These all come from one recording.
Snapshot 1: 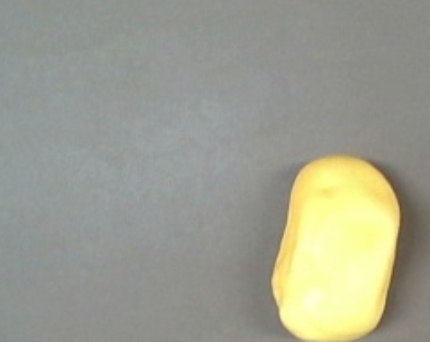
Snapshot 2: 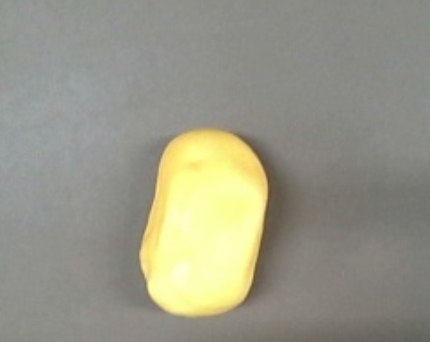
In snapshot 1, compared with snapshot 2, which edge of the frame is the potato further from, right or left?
Left.

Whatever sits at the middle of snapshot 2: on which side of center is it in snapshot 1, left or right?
Right.

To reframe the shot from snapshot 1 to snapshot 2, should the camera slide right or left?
Right.

